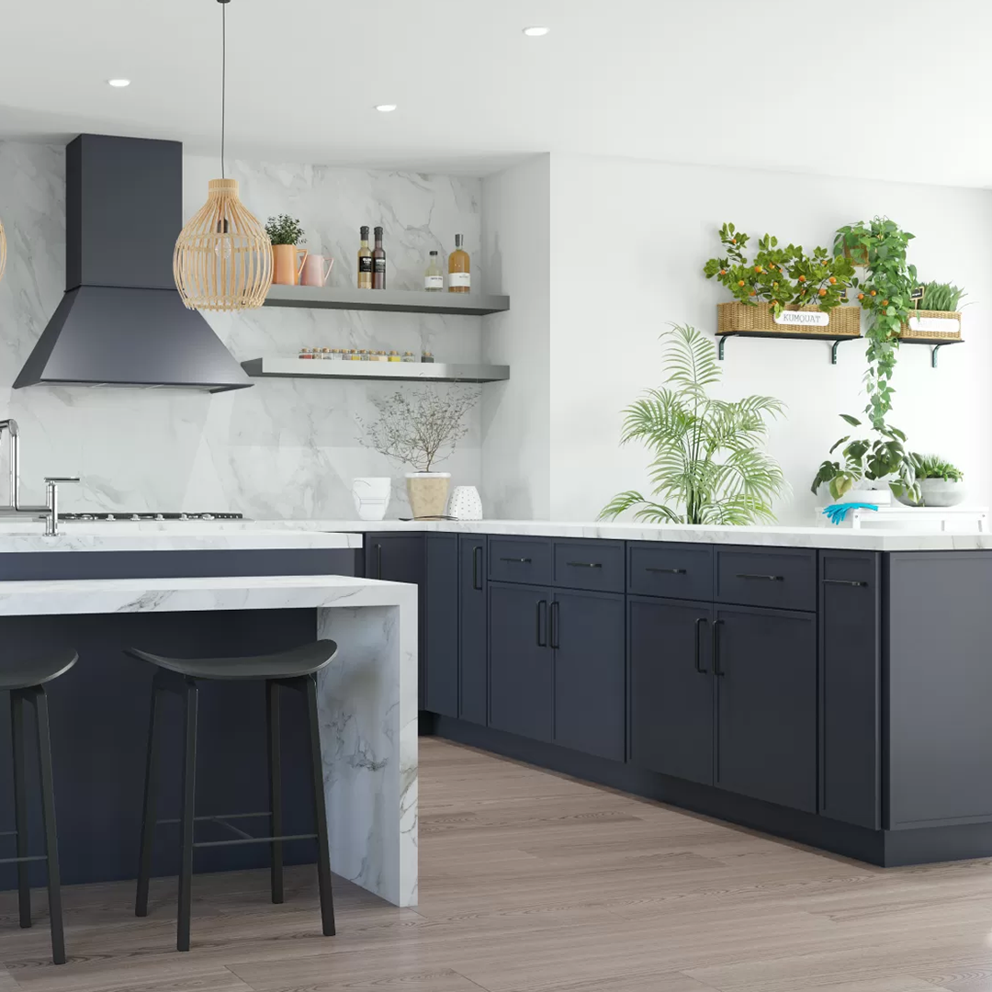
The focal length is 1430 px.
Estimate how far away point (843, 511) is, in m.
6.543
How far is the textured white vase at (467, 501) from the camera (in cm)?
632.4
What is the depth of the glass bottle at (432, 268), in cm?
671.1
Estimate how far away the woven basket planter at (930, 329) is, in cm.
705.1
